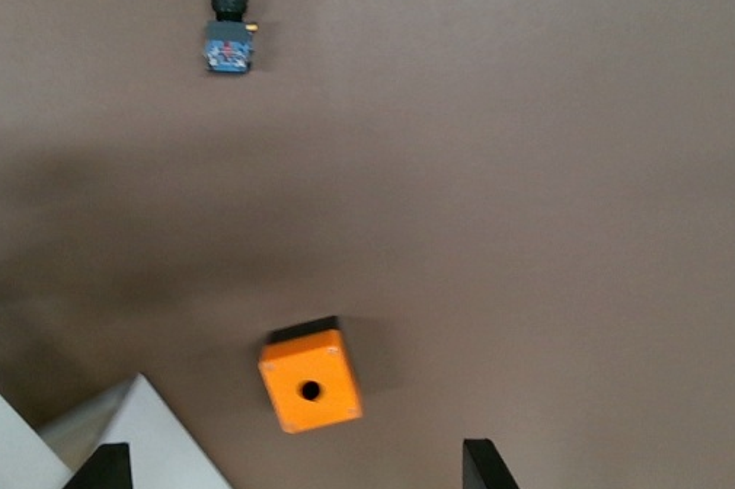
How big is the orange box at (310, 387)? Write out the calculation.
Actual span ≈ 10.0 cm
Endpoints: (293, 326), (322, 425)
Apparent span = sqrt((322 - 293)^2 + (425 - 326)^2) = 103 px
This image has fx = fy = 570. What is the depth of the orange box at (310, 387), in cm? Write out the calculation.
Depth = focal length * actual span / apparent span = 570 * 10.0 / 103 = 55.3 cm
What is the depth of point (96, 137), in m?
0.507
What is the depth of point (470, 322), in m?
0.558
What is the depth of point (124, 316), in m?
0.564
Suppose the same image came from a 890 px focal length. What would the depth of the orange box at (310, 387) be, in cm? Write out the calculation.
Depth = focal length * actual span / apparent span = 890 * 10.0 / 103 = 86.4 cm
